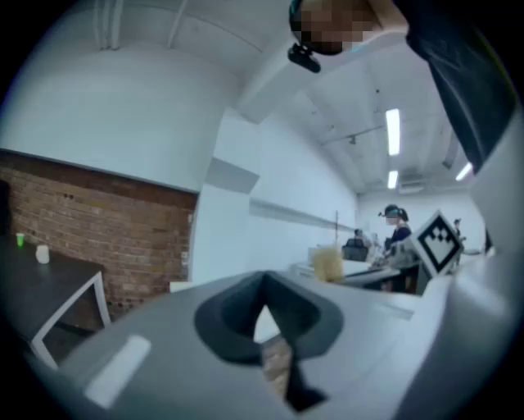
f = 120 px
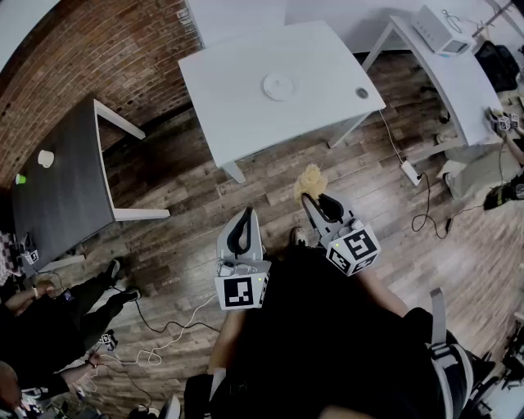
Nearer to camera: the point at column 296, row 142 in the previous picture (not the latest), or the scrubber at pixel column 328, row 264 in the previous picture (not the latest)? the scrubber at pixel column 328, row 264 in the previous picture (not the latest)
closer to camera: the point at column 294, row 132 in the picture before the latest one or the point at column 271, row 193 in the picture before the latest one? the point at column 271, row 193 in the picture before the latest one
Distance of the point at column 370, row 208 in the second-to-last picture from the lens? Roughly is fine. around 14 feet
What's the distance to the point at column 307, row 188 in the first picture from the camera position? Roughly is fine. around 6 feet
